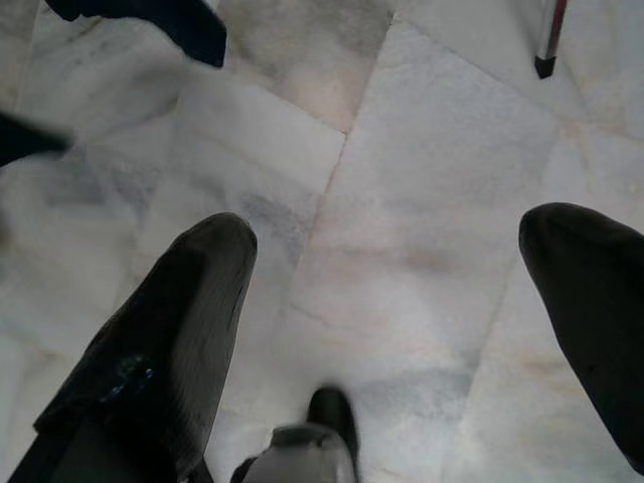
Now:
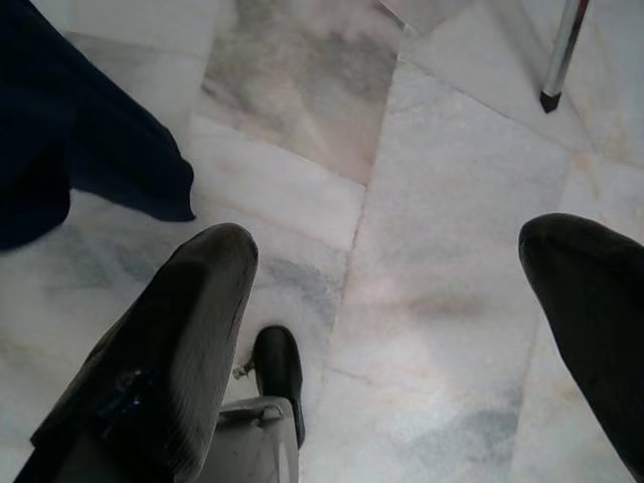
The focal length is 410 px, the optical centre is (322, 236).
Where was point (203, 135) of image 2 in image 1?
[202, 76]
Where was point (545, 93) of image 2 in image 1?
[539, 56]
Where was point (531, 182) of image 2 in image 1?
[516, 147]
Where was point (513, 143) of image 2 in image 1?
[501, 106]
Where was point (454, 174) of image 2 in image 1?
[436, 131]
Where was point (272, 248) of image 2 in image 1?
[250, 184]
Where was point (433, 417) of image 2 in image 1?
[384, 366]
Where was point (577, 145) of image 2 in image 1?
[570, 114]
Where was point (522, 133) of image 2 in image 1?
[512, 97]
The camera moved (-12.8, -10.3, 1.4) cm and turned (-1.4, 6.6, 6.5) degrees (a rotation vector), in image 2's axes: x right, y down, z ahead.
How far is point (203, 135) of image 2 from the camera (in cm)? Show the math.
Same point in image 1: (202, 76)
Lens distortion: small
Without the rotation = (202, 76) rotated by (1.4, -6.6, -6.5) degrees = (128, 75)
Disparity in x = 128 - 203 = -75 px
Pixels from centre = 128 - 322 = -194 px
Depth = (focal length · move right - pixels from centre · move ahead) / disparity = (410 · (-12.8) - (-194) · 1.4) / (-75) = (-5248 - (-271.6)) / (-75) = -4976.4 / (-75) = 66.4 cm
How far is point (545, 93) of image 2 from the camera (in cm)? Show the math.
Same point in image 1: (539, 56)
Lens distortion: small
Without the rotation = (539, 56) rotated by (1.4, -6.6, -6.5) degrees = (463, 33)
Disparity in x = 463 - 545 = -82 px
Pixels from centre = 463 - 322 = 141 px
Depth = (focal length · move right - pixels from centre · move ahead) / disparity = (410 · (-12.8) - 141 · 1.4) / (-82) = (-5248 - 197.4) / (-82) = -5445.4 / (-82) = 66.4 cm
